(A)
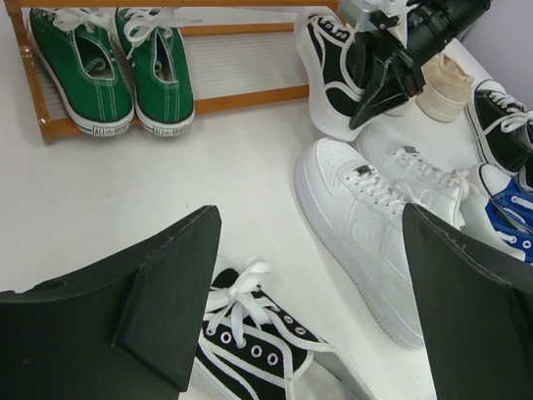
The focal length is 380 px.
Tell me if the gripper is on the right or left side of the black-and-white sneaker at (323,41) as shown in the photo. Left
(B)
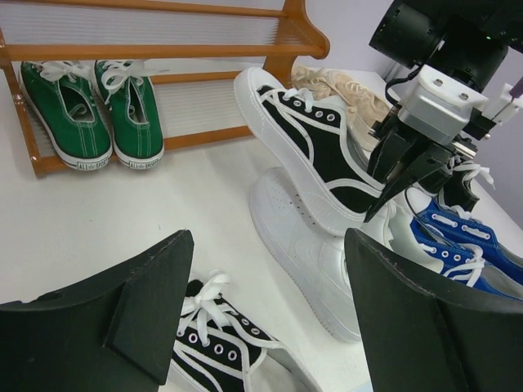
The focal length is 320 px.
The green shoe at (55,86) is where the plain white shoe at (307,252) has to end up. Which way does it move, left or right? Left
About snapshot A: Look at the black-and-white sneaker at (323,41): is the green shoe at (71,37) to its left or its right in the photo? Left
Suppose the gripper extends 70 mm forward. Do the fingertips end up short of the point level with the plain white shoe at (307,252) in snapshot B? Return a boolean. True
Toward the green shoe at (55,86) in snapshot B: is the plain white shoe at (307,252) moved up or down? Up
